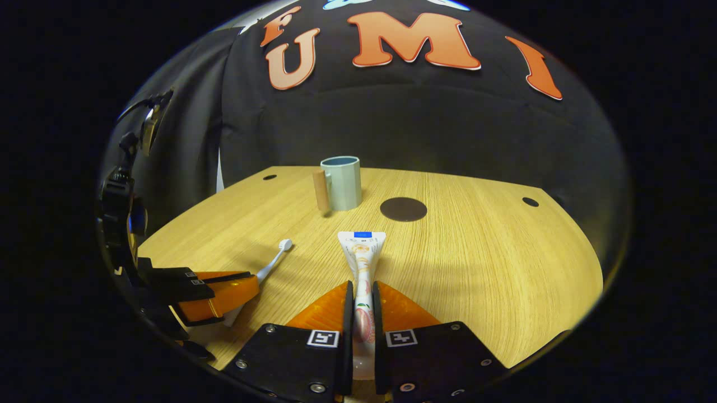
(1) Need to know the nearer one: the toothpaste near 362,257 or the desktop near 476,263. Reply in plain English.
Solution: The toothpaste.
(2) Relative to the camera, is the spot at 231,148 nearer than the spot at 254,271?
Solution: No.
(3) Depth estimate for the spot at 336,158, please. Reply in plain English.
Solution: Looks like 13.3 inches.
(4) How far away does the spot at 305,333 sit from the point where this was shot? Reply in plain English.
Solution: 2.5 inches from the camera.
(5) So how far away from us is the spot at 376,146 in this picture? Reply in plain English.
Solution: Approximately 20.6 inches.
